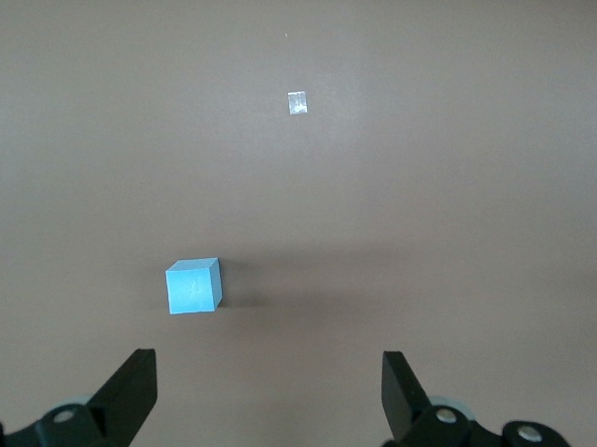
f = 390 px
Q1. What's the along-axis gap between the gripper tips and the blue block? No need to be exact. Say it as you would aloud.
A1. Thirty-six centimetres

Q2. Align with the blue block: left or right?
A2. Left

